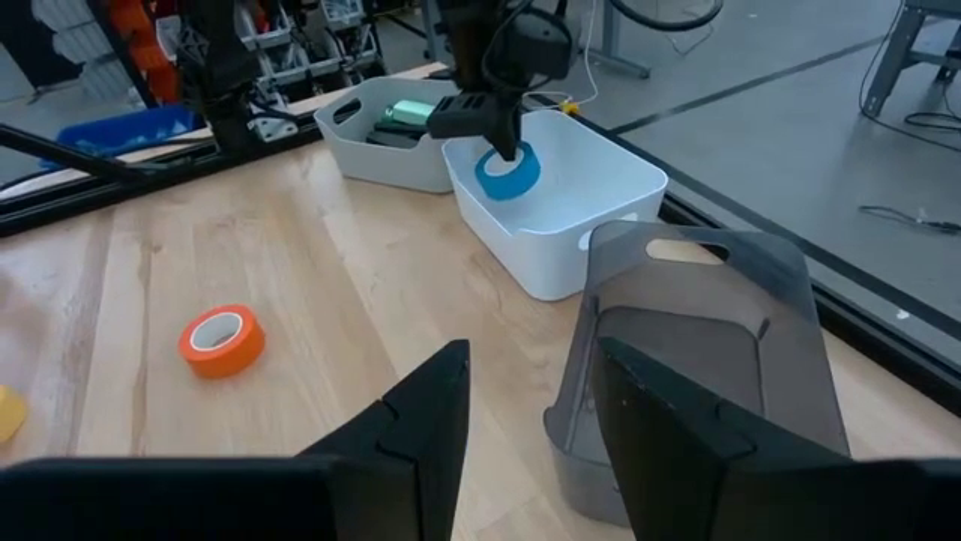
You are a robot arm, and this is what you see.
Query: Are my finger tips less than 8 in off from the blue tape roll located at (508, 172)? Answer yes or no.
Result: No.
